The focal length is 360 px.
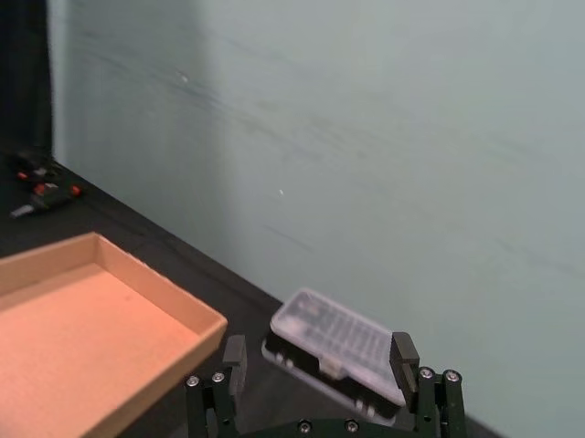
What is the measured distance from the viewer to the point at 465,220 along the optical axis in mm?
601

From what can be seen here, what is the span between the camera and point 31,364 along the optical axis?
0.30 metres

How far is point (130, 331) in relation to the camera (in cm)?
36.5

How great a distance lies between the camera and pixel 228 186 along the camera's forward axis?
81.8cm

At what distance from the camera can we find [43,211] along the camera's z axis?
491mm

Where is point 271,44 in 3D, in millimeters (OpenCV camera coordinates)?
(-38, -341, 693)

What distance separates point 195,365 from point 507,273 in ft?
1.68

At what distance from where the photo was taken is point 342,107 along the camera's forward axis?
65.7cm

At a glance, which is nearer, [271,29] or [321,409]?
[321,409]

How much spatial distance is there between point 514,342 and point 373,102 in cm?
47.9

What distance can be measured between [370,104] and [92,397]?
573 millimetres

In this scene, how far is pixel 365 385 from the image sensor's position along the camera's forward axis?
35.0 cm

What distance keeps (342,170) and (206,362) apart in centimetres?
44.0

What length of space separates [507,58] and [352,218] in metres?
0.35

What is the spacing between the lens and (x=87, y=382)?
0.30 m

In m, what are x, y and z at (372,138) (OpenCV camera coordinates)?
(0.144, -0.146, 0.643)

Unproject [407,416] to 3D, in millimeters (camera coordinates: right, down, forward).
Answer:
(123, 211, 382)

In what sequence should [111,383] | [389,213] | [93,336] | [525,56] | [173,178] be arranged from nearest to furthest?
[111,383] < [93,336] < [525,56] < [389,213] < [173,178]

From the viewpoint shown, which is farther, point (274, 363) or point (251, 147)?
point (251, 147)

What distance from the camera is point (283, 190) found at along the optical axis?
0.75 m

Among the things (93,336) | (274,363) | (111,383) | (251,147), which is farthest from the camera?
(251,147)

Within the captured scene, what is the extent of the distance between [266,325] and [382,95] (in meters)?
0.43

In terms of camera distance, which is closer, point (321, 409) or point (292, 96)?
point (321, 409)
